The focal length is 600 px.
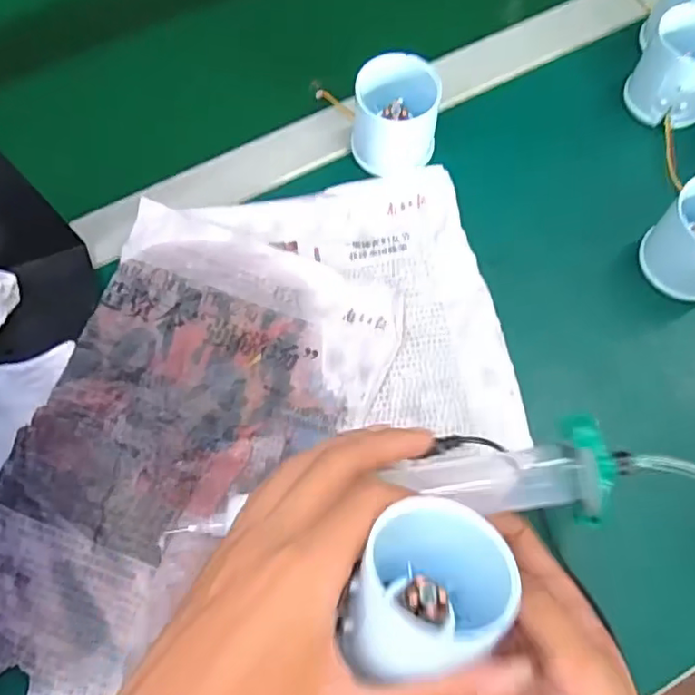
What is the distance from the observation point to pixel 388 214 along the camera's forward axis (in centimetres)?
38.7

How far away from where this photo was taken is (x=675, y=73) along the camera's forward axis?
0.378 m

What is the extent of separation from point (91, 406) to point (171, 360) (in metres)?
0.049

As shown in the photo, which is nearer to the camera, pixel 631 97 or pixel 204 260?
pixel 204 260

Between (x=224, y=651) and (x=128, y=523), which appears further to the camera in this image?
(x=128, y=523)

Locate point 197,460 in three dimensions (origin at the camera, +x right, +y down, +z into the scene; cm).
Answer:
(-8.1, 6.1, 32.5)

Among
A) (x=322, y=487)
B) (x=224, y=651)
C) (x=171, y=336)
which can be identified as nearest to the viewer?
(x=224, y=651)

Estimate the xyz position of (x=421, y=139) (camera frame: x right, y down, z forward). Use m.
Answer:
(0.047, -0.133, 0.387)

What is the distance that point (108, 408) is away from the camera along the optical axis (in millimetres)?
329

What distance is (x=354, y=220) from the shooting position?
38.7cm

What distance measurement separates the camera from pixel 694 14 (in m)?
0.389

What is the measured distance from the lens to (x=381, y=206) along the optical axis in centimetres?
38.9

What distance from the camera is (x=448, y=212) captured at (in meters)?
0.378

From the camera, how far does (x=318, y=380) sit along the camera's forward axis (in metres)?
0.342

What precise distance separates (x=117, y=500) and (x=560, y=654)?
8.58 inches

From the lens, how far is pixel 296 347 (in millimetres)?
351

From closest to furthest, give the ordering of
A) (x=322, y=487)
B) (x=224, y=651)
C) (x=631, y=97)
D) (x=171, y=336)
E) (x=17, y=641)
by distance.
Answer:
(x=224, y=651), (x=322, y=487), (x=17, y=641), (x=171, y=336), (x=631, y=97)

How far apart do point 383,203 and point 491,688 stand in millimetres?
275

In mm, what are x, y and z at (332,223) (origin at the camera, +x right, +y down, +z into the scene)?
(-10, -79, 385)

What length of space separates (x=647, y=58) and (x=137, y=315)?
14.34 inches

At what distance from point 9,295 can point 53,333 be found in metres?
0.032

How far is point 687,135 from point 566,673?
362 millimetres

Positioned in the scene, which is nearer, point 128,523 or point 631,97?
point 128,523
